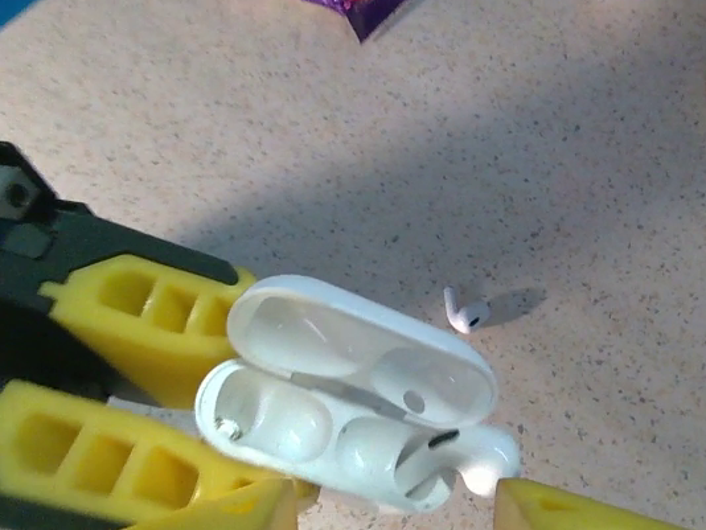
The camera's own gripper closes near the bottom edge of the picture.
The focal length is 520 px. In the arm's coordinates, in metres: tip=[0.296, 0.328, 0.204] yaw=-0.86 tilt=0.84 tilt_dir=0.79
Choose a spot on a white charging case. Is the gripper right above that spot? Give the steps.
White charging case: pixel (349, 397)
Spot straight below the gripper: (404, 507)
Offset right in the image ≈ -0.012 m
Offset up in the image ≈ 0.023 m
Image right, in the arm's axes = (cos(yaw), sin(yaw)) = (cos(-0.86), sin(-0.86)) = (0.652, -0.758)
Image up, in the arm's axes = (-sin(yaw), cos(yaw)) = (0.758, 0.652)
Move = offset right · image right + offset up · image up = -0.012 · (0.652, -0.758) + 0.023 · (0.758, 0.652) = (0.010, 0.024) m
New position = tip + move = (0.296, 0.328) + (0.010, 0.024) = (0.306, 0.352) m
Distance to move = √(0.010² + 0.024²) = 0.026 m
Lined up (within 0.02 m)? 0.026 ≥ 0.02, so no
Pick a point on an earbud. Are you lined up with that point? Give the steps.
Earbud: pixel (467, 317)
Spot straight below the gripper: (404, 507)
Offset right in the image ≈ 0.026 m
Offset up in the image ≈ 0.102 m
Image right, in the arm's axes = (cos(yaw), sin(yaw)) = (cos(-0.86), sin(-0.86)) = (0.652, -0.758)
Image up, in the arm's axes = (-sin(yaw), cos(yaw)) = (0.758, 0.652)
Move = offset right · image right + offset up · image up = 0.026 · (0.652, -0.758) + 0.102 · (0.758, 0.652) = (0.094, 0.047) m
New position = tip + move = (0.296, 0.328) + (0.094, 0.047) = (0.390, 0.375) m
Distance to move = √(0.094² + 0.047²) = 0.105 m
Lined up (within 0.02 m)? 0.105 ≥ 0.02, so no
